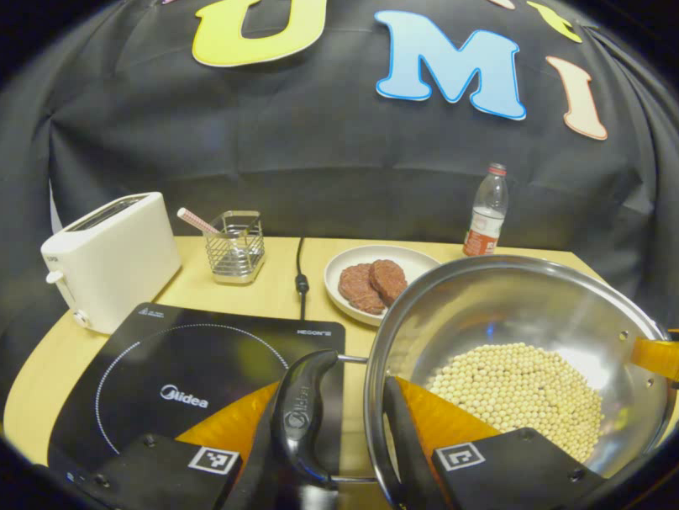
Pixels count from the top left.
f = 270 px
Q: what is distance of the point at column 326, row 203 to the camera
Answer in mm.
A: Around 579 millimetres
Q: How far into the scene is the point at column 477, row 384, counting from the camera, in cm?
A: Around 18.4 centimetres
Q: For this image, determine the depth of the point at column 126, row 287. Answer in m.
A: Around 0.308 metres
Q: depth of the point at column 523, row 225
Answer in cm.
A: Around 58.2 centimetres
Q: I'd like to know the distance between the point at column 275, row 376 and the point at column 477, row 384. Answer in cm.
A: Around 18.4 centimetres
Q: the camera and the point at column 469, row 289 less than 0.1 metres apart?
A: No
